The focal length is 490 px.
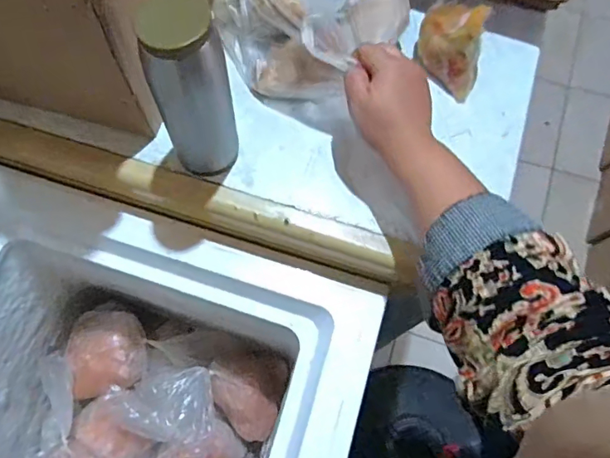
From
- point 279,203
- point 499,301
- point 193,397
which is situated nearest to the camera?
point 499,301

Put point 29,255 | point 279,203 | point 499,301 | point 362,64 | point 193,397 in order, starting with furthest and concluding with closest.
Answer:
point 193,397, point 29,255, point 279,203, point 362,64, point 499,301

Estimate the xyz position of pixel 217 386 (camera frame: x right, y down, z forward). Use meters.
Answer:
(-0.144, 0.256, 0.787)

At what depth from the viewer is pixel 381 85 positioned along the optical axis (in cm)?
47.4

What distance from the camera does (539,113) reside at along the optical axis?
1.594 metres

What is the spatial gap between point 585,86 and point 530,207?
17.09 inches

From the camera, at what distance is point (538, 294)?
14.88 inches

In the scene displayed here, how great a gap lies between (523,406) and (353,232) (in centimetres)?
26.5

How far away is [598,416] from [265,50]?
1.564 ft

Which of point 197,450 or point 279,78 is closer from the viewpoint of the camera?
point 279,78

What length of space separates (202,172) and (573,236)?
1.286 m

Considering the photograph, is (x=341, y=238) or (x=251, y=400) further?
(x=251, y=400)

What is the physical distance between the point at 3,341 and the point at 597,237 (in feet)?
4.758

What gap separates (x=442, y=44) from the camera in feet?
1.888

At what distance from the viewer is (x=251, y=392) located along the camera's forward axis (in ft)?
2.611

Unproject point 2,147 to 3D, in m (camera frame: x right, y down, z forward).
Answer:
(-0.397, -0.108, 0.603)

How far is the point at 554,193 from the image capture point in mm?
1514

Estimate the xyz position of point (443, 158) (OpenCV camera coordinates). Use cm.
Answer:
(12.1, -6.3, 46.4)

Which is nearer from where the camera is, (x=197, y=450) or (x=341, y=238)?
(x=341, y=238)

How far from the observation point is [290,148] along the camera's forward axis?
0.569m

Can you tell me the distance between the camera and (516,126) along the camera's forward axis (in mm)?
598

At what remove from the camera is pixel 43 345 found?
0.794 metres

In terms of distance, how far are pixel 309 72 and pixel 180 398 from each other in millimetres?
516
